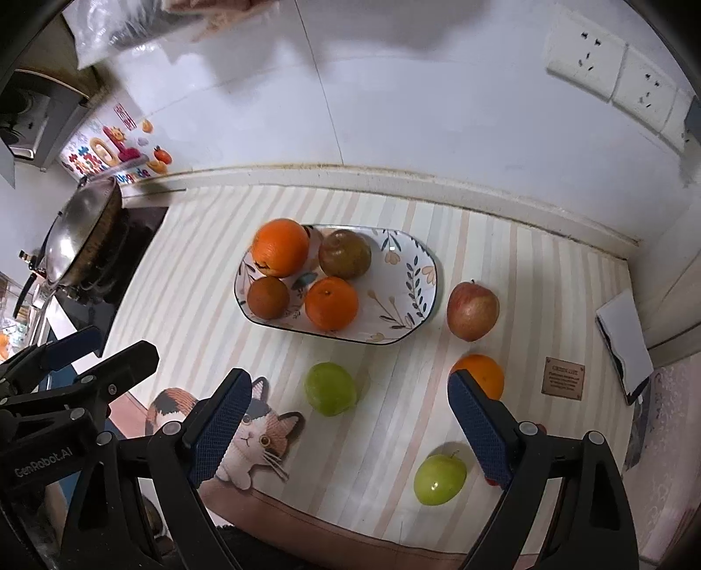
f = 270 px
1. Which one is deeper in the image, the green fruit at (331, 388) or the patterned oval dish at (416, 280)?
My answer is the patterned oval dish.
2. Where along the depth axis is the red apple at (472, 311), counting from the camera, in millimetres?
I'd estimate 260 millimetres.
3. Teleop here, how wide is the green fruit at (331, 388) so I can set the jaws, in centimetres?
The green fruit at (331, 388): about 5.5 centimetres.
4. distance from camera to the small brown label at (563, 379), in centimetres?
Looks like 25.8 centimetres.
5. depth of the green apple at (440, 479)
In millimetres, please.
I'd say 214 millimetres.
